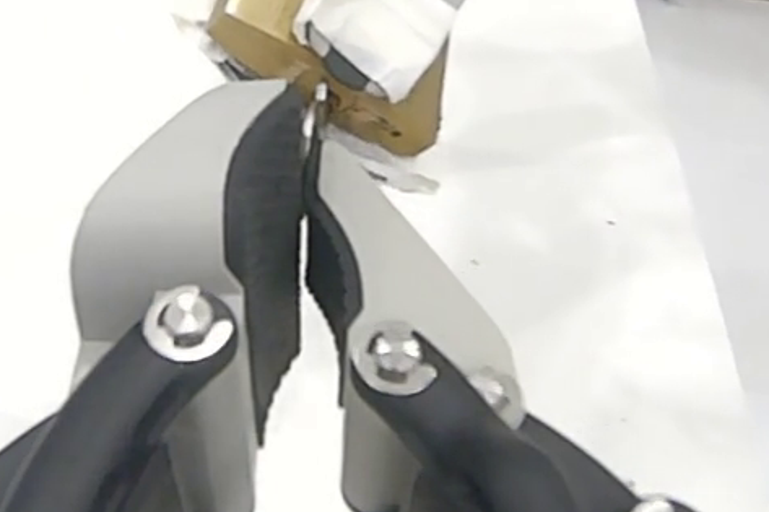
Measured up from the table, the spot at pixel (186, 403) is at 222 millimetres.
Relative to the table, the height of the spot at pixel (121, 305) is 212 millimetres.
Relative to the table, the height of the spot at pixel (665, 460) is 0 millimetres.
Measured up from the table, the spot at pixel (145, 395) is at 222 millimetres.
